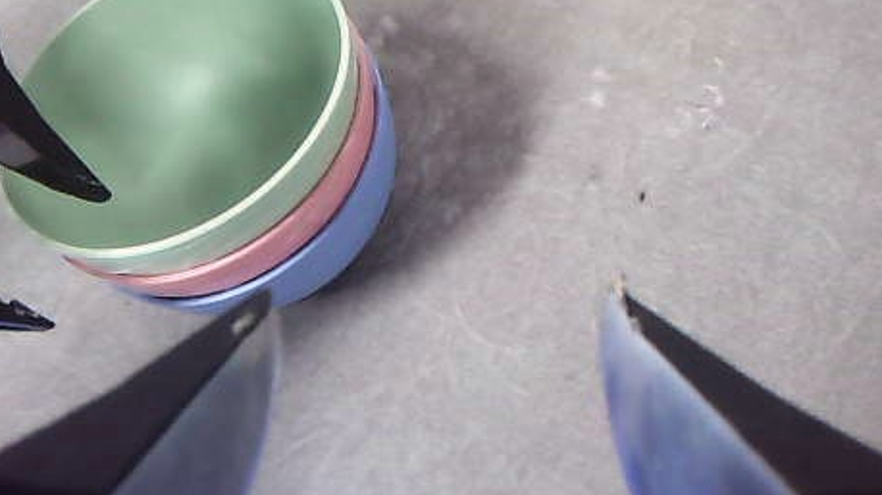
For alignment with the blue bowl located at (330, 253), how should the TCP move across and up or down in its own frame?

left 4.3 cm / down 8.9 cm

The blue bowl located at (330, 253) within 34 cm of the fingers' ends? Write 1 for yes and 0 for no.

1

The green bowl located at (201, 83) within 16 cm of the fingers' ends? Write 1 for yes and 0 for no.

0

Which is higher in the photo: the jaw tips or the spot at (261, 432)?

the jaw tips

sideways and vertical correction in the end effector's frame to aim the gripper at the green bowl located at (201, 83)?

left 11.4 cm / down 5.1 cm

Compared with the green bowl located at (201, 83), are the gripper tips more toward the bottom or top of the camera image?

bottom

